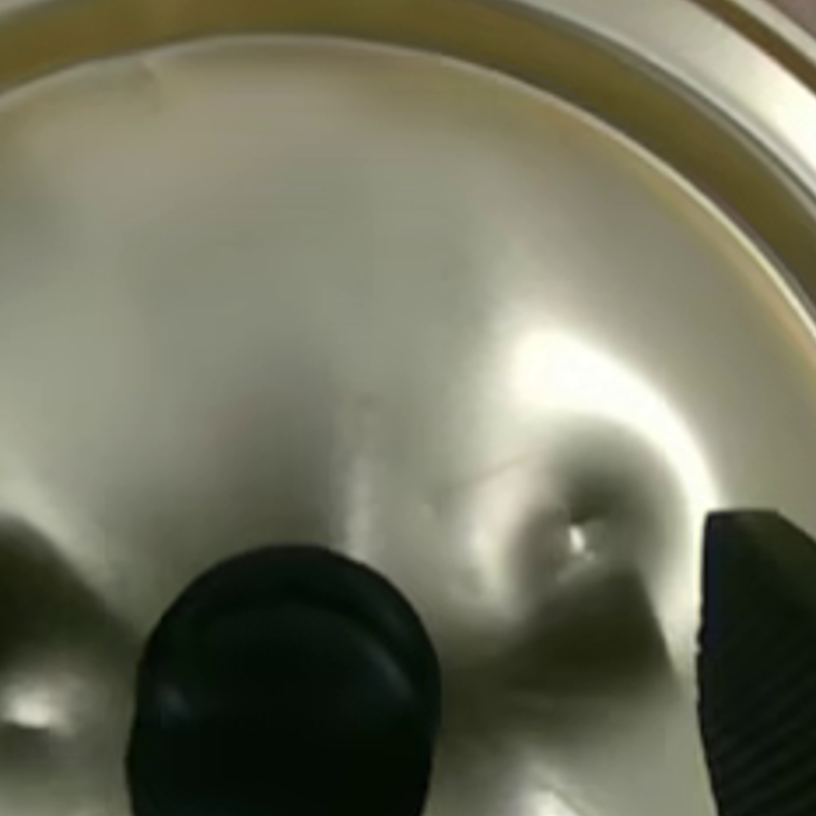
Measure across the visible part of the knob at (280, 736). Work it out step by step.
Real size ≈ 2.6 cm
Endpoints: (134, 716), (432, 757)
Size in pixels = √((432 - 134)² + (757 - 716)²) = 301 px
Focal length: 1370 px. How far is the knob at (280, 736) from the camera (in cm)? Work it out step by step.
Depth = focal length · real size / size in pixels = 1370 · 2.6 / 301 = 11.8 cm
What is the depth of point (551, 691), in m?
0.14
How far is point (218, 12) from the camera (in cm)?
14.2
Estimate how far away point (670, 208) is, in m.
0.14
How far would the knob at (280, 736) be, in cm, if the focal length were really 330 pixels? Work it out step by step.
Depth = focal length · real size / size in pixels = 330 · 2.6 / 301 = 2.9 cm
